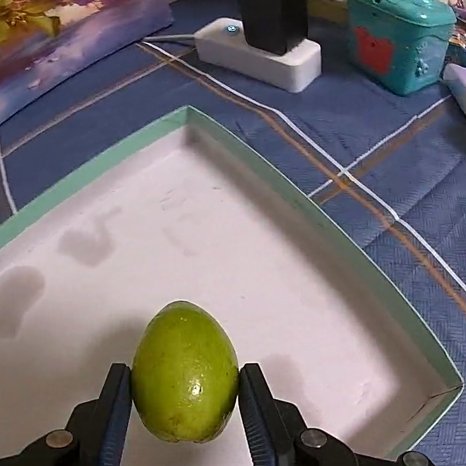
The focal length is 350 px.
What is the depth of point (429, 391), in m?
0.136
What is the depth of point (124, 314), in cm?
19.7
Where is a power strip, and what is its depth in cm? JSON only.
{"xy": [222, 44], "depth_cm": 26.0}
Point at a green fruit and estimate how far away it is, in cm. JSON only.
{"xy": [184, 364], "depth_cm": 11.1}
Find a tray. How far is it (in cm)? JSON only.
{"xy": [178, 211], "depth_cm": 21.8}
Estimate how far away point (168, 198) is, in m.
0.224
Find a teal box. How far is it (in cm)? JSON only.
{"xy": [400, 29], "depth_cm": 17.2}
